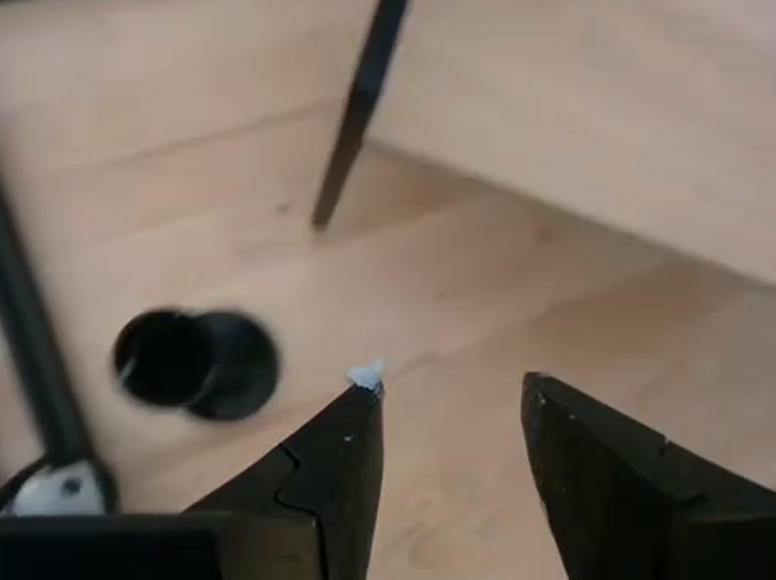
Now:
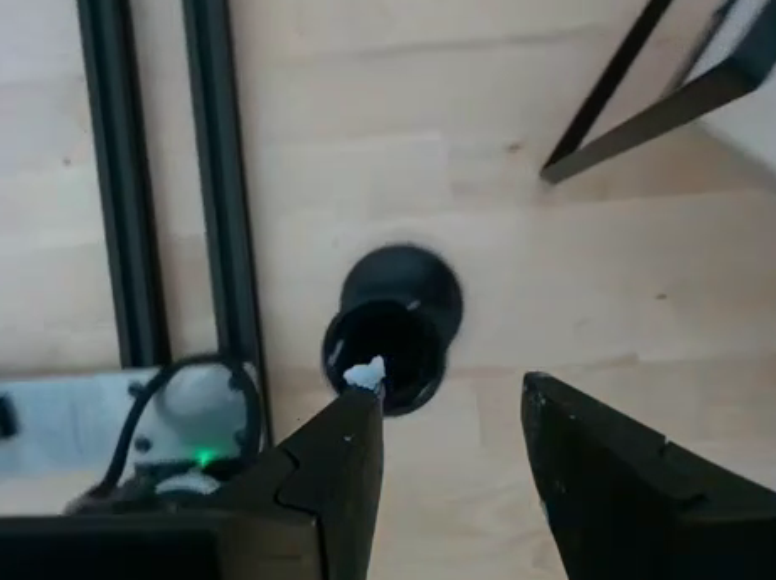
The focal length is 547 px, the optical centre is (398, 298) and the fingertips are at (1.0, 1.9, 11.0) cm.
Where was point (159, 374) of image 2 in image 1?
out of view
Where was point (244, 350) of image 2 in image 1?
[74, 450]
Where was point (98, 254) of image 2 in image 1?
out of view
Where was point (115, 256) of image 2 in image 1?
out of view
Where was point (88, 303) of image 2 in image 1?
out of view
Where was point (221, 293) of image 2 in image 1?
[36, 403]
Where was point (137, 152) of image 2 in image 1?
out of view
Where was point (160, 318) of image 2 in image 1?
out of view
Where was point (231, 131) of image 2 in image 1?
[11, 250]
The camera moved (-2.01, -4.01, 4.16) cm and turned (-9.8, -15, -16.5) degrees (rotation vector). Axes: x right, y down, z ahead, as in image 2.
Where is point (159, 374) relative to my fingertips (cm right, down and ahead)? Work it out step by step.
Match in image 1: out of view, so can't triangulate
Depth ≈ 28.8 cm
Right of the camera = (x - centre x) * depth / focal length = (159 - 398) * 28.8 / 547 = -12.6 cm
Down from the camera = (y - centre y) * depth / focal length = (374 - 298) * 28.8 / 547 = 4.0 cm
From the fingertips = (right, down, depth) - fingertips = (-12.6, 4.0, 28.8) - (1.0, 1.9, 11.0) = (-13.6, 2.1, 17.8) cm
Between the fingers? no
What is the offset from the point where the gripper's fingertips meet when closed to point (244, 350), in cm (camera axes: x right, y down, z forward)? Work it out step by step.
Match in image 1: (74, 450)
Lens distortion: small
Without the rotation = (74, 450) rotated by (9.8, 15, 16.5) degrees = (235, 277)
Disparity in y = 277 - 350 = -73 px
Pixels from centre = 277 - 298 = -21 px
Depth = (focal length * move down - pixels from centre * move ahead) / disparity = (547 * (-4.01) - (-21) * 4.16) / (-73) = (-2193.47 - (-87.36)) / (-73) = -2106.11 / (-73) = 28.9 cm
Right of the camera = (x - centre x) * depth / focal length = (244 - 398) * 28.9 / 547 = -8.1 cm
Down from the camera = (y - centre y) * depth / focal length = (350 - 298) * 28.9 / 547 = 2.7 cm
From the fingertips = (right, down, depth) - fingertips = (-8.1, 2.7, 28.9) - (1.0, 1.9, 11.0) = (-9.1, 0.8, 17.9) cm
Between the fingers? no
